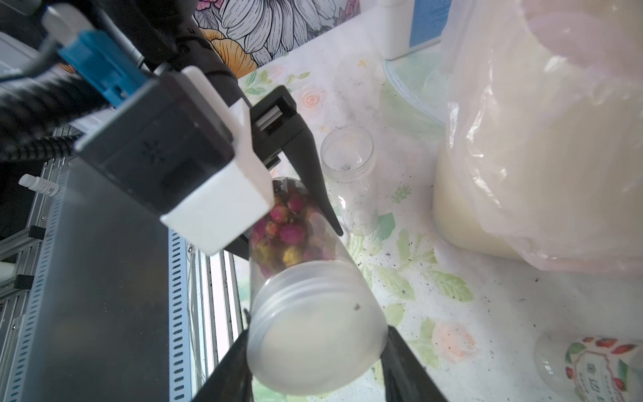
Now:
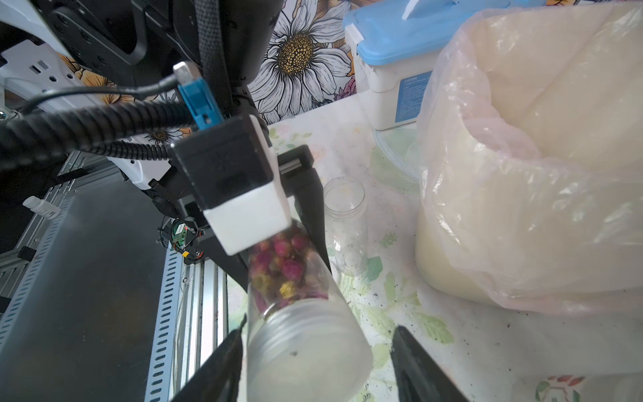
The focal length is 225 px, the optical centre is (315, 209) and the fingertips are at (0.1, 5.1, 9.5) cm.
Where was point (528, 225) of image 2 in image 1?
[623, 185]
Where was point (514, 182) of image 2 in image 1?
[610, 115]
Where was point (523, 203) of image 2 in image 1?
[619, 148]
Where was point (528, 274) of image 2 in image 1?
[592, 244]
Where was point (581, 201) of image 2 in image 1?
out of view
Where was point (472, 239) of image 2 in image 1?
[520, 201]
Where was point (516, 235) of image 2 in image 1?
[595, 197]
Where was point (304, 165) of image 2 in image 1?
[285, 113]
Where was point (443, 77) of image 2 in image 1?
out of view
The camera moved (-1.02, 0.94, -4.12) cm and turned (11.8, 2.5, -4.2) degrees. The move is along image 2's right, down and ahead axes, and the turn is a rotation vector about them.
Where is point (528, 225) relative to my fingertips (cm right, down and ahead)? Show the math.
Same point in image 1: (623, 185)
Lens distortion: small
Without the rotation = (623, 185) rotated by (-11.8, -2.5, 4.2) degrees = (598, 253)
Shift in x = 598 - 528 = 70 px
Pixels from centre = 598 - 315 = 283 px
Depth = (focal length * move right - pixels from centre * move ahead) / shift = (225 * (-1.02) - 283 * (-4.12)) / 70 = (-229.5 - (-1165.96)) / 70 = 936.46 / 70 = 13.4 cm
Right of the camera = (x - centre x) * depth / focal length = (528 - 315) * 13.4 / 225 = 12.7 cm
Down from the camera = (y - centre y) * depth / focal length = (225 - 209) * 13.4 / 225 = 1.0 cm
From the fingertips = (right, down, depth) - fingertips = (12.7, 1.0, 13.4) - (0.1, 5.1, 9.5) = (12.6, -4.1, 3.9) cm
Between the fingers? no
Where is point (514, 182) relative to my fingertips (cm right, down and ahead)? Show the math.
Same point in image 1: (610, 115)
Lens distortion: small
Without the rotation = (610, 115) rotated by (-11.8, -2.5, 4.2) degrees = (575, 188)
Shift in x = 575 - 514 = 61 px
Pixels from centre = 575 - 315 = 260 px
Depth = (focal length * move right - pixels from centre * move ahead) / shift = (225 * (-1.02) - 260 * (-4.12)) / 61 = (-229.5 - (-1071.2)) / 61 = 841.7 / 61 = 13.8 cm
Right of the camera = (x - centre x) * depth / focal length = (514 - 315) * 13.8 / 225 = 12.2 cm
Down from the camera = (y - centre y) * depth / focal length = (182 - 209) * 13.8 / 225 = -1.7 cm
From the fingertips = (right, down, depth) - fingertips = (12.2, -1.7, 13.8) - (0.1, 5.1, 9.5) = (12.1, -6.8, 4.3) cm
Between the fingers? no
